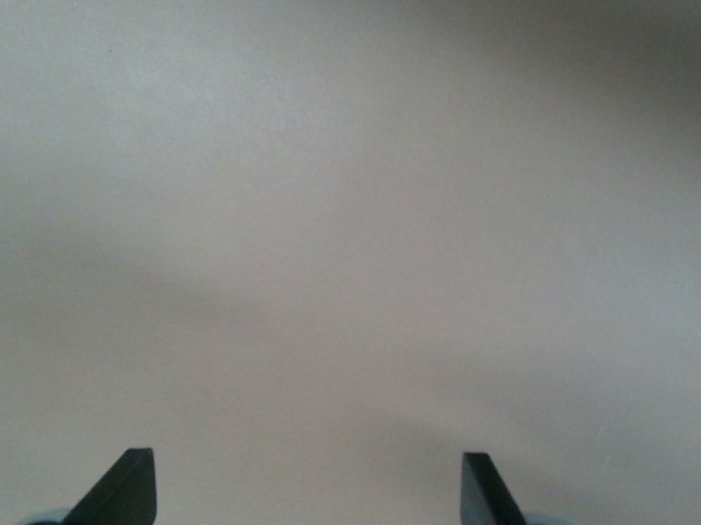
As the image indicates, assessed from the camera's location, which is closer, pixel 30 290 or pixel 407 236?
pixel 407 236

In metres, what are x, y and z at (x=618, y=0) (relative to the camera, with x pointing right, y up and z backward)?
(0.188, 0.185, -0.369)

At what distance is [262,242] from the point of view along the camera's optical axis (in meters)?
0.404

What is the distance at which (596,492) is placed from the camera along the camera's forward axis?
1.279 ft

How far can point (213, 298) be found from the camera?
16.12 inches

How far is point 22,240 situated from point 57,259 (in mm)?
34

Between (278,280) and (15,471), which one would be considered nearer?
(278,280)

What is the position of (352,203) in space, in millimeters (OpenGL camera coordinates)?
(1, 44, -396)

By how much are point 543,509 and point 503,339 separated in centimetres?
13.6

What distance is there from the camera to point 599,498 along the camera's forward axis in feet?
1.279

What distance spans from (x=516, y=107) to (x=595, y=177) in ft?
0.249

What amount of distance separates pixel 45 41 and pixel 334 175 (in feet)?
0.834

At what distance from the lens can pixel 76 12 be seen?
40.6cm

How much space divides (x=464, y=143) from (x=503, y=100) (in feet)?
0.135

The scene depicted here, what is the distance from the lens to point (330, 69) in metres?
0.391

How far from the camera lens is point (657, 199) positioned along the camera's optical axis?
14.75 inches

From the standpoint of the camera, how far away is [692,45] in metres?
0.366

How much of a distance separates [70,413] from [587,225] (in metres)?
0.435

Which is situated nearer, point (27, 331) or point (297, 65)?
point (297, 65)

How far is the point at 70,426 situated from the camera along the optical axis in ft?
1.401

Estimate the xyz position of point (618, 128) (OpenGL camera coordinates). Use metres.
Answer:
(0.192, 0.096, -0.374)
